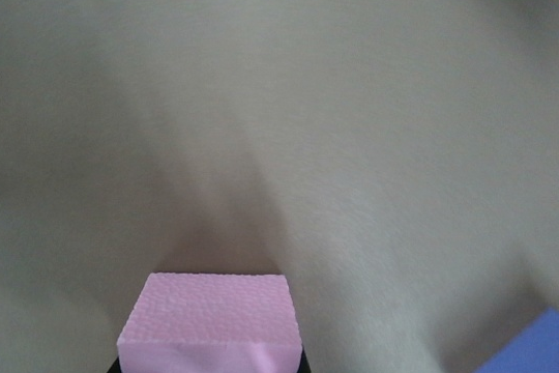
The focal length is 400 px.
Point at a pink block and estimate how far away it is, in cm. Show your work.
Position in the image: (209, 345)
Opposite edges: (123, 371), (295, 371)
Apparent size = 295 - 123 = 172 px
Actual size ≈ 5.5 cm
Distance = focal length · actual size / apparent size = 400 · 5.5 / 172 = 12.8 cm
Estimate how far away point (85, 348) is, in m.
0.188
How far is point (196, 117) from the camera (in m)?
0.162
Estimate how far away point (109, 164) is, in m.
0.166
